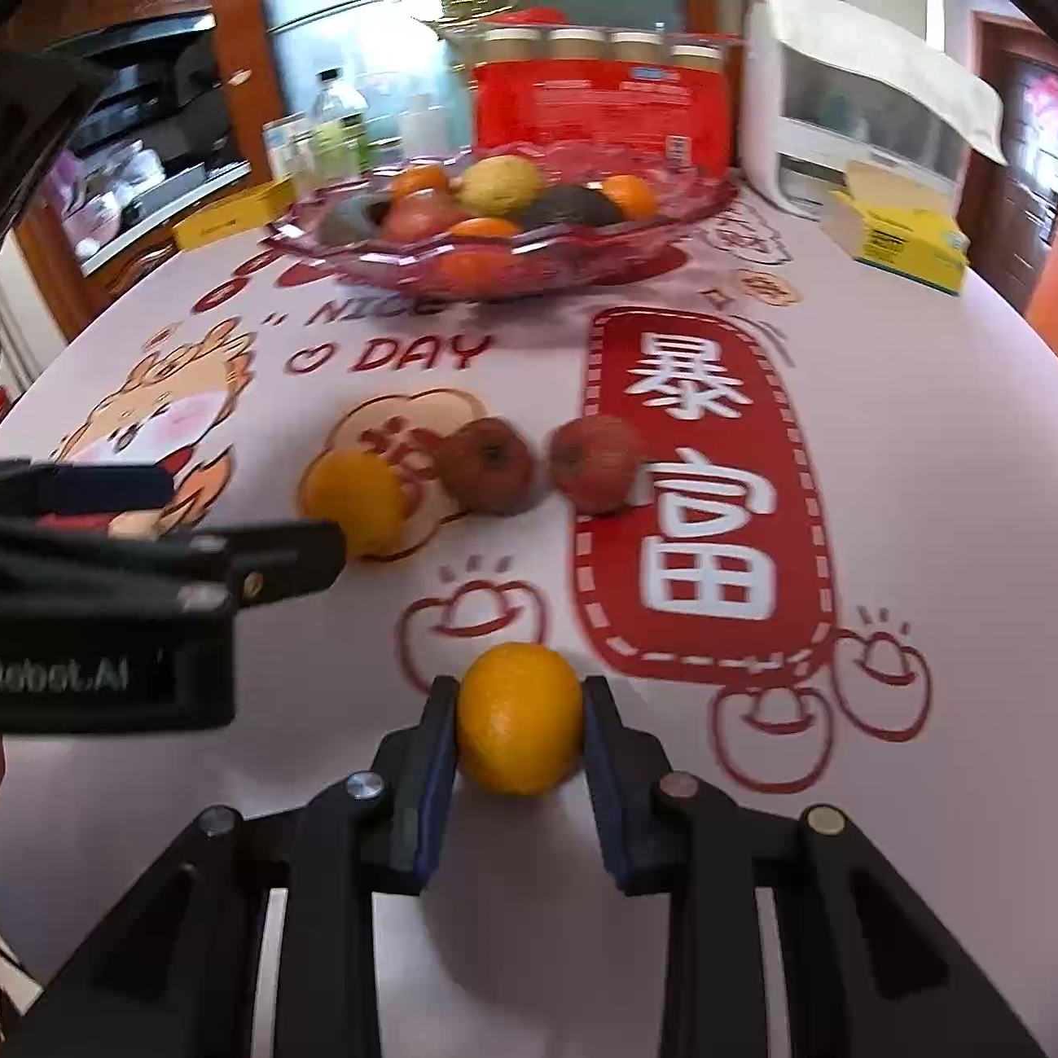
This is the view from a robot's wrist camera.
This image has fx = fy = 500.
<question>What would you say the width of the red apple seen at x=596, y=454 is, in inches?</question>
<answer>roughly 1.1 inches</answer>
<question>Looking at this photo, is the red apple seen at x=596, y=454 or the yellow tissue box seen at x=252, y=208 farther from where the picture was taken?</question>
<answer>The yellow tissue box is further away.</answer>
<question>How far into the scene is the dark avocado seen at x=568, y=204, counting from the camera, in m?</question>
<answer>Approximately 0.215 metres.</answer>
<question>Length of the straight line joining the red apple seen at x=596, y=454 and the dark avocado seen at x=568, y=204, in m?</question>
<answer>That's roughly 0.172 metres.</answer>
